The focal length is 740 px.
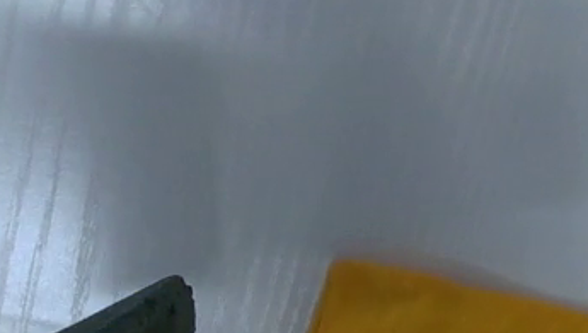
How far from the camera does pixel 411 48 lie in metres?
0.162

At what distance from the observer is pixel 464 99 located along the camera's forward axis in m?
0.166

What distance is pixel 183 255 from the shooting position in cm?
17.3

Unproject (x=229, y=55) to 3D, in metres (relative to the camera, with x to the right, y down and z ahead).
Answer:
(-0.013, -0.023, 0.161)

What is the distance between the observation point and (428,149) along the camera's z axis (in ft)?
0.555

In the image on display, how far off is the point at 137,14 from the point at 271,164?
0.041 metres

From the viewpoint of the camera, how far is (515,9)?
161 mm

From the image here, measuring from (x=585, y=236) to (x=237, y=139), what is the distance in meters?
0.090

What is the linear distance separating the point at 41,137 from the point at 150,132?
0.022 metres

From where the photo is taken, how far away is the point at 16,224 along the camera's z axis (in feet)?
0.555

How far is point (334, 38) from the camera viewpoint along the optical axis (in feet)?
0.527

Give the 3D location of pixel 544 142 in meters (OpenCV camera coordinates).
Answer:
(0.060, -0.006, 0.170)

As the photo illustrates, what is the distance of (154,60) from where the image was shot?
160 mm

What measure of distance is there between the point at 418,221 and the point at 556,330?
0.169 ft

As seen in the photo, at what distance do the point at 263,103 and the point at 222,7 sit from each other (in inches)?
0.84

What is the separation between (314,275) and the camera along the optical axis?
177 mm

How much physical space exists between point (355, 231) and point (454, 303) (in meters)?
0.033

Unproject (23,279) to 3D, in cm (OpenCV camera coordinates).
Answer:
(-5.8, 2.5, 17.3)
